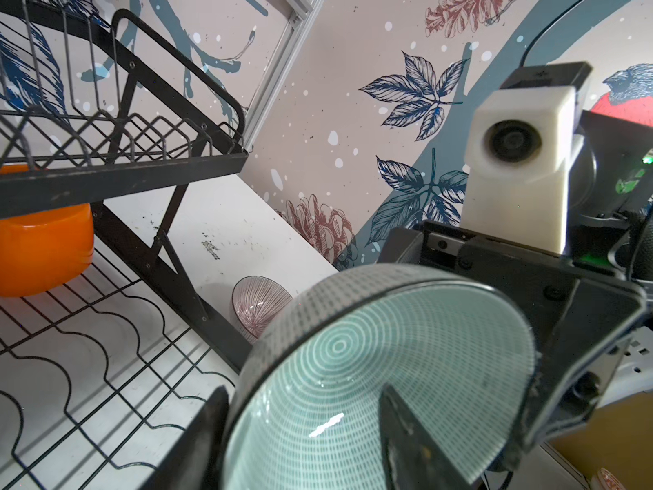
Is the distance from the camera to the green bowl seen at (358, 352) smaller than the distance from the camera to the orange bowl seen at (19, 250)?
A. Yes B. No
A

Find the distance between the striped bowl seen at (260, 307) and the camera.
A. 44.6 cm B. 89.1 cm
A

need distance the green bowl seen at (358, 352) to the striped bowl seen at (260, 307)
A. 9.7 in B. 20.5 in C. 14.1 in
C

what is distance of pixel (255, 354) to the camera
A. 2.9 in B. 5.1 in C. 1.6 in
A

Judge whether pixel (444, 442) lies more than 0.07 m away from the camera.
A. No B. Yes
B

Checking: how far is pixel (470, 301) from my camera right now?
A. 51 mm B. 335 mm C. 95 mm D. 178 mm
C

